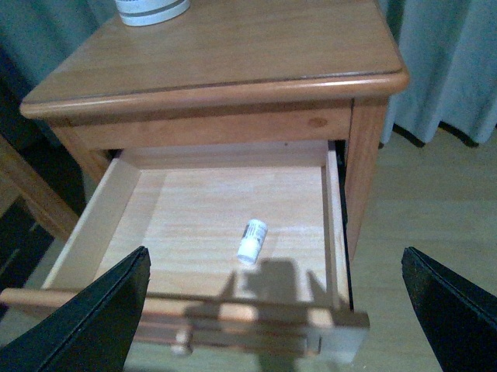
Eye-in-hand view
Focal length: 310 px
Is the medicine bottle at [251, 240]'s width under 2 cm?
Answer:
no
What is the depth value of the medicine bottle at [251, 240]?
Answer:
around 42.9 cm
